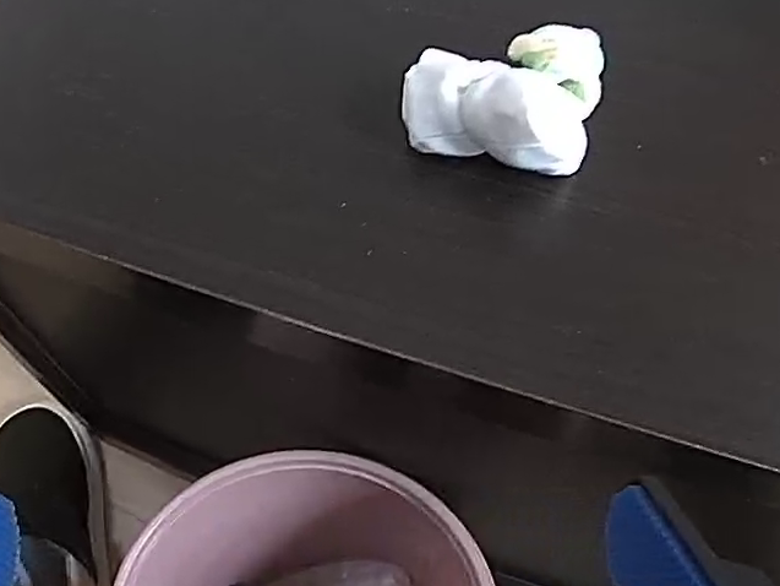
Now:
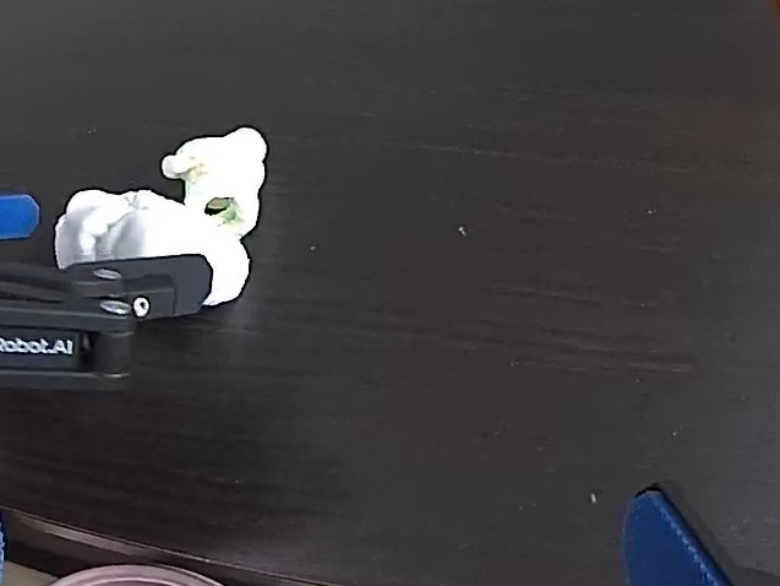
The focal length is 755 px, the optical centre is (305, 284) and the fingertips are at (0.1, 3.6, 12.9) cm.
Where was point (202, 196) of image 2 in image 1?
[555, 73]
